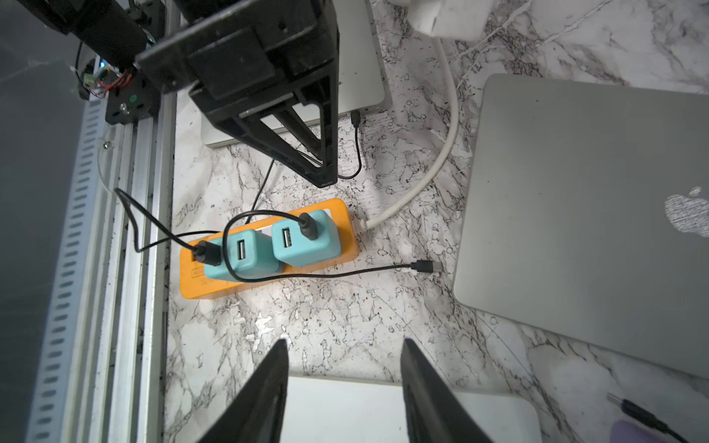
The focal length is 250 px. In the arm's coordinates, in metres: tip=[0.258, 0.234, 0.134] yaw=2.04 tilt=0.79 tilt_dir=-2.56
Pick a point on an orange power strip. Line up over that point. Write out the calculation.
Orange power strip: pixel (198, 287)
Where the gripper would land: (364, 327)
Gap right in the picture ≈ -0.143 m
Gap up in the picture ≈ 0.030 m
Picture right, in the arm's axes = (cos(yaw), sin(yaw)) = (cos(2.04), sin(2.04)) = (-0.452, 0.892)
Picture up, in the arm's axes = (-sin(yaw), cos(yaw)) = (-0.892, -0.452)
Move = gap right × picture right + gap up × picture up = -0.143 × (-0.452, 0.892) + 0.030 × (-0.892, -0.452) = (0.038, -0.141) m
Target = tip + move = (0.258, 0.234) + (0.038, -0.141) = (0.296, 0.093) m
Length of the move = √(0.038² + (-0.141)²) = 0.146 m
Lined up before moving (within 0.02 m)? 0.146 ≥ 0.02, so no
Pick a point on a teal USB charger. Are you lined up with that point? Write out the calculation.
Teal USB charger: pixel (299, 251)
Where the gripper would land: (364, 327)
Gap right in the picture ≈ -0.039 m
Gap up in the picture ≈ 0.048 m
Picture right, in the arm's axes = (cos(yaw), sin(yaw)) = (cos(2.04), sin(2.04)) = (-0.452, 0.892)
Picture up, in the arm's axes = (-sin(yaw), cos(yaw)) = (-0.892, -0.452)
Move = gap right × picture right + gap up × picture up = -0.039 × (-0.452, 0.892) + 0.048 × (-0.892, -0.452) = (-0.025, -0.056) m
Target = tip + move = (0.258, 0.234) + (-0.025, -0.056) = (0.233, 0.178) m
Length of the move = √((-0.025)² + (-0.056)²) = 0.061 m
Lined up (within 0.02 m)? 0.061 ≥ 0.02, so no
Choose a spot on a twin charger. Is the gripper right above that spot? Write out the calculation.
Twin charger: pixel (259, 253)
Where the gripper would land: (364, 327)
Gap right in the picture ≈ -0.066 m
Gap up in the picture ≈ 0.048 m
Picture right, in the arm's axes = (cos(yaw), sin(yaw)) = (cos(2.04), sin(2.04)) = (-0.452, 0.892)
Picture up, in the arm's axes = (-sin(yaw), cos(yaw)) = (-0.892, -0.452)
Move = gap right × picture right + gap up × picture up = -0.066 × (-0.452, 0.892) + 0.048 × (-0.892, -0.452) = (-0.013, -0.081) m
Target = tip + move = (0.258, 0.234) + (-0.013, -0.081) = (0.245, 0.153) m
Length of the move = √((-0.013)² + (-0.081)²) = 0.082 m
Lined up (within 0.02 m)? 0.082 ≥ 0.02, so no
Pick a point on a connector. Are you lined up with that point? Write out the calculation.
Connector: pixel (427, 266)
Where the gripper would land: (364, 327)
Gap right in the picture ≈ 0.056 m
Gap up in the picture ≈ 0.047 m
Picture right, in the arm's axes = (cos(yaw), sin(yaw)) = (cos(2.04), sin(2.04)) = (-0.452, 0.892)
Picture up, in the arm's axes = (-sin(yaw), cos(yaw)) = (-0.892, -0.452)
Move = gap right × picture right + gap up × picture up = 0.056 × (-0.452, 0.892) + 0.047 × (-0.892, -0.452) = (-0.067, 0.029) m
Target = tip + move = (0.258, 0.234) + (-0.067, 0.029) = (0.191, 0.263) m
Length of the move = √((-0.067)² + 0.029²) = 0.073 m
Lined up (within 0.02 m)? 0.073 ≥ 0.02, so no
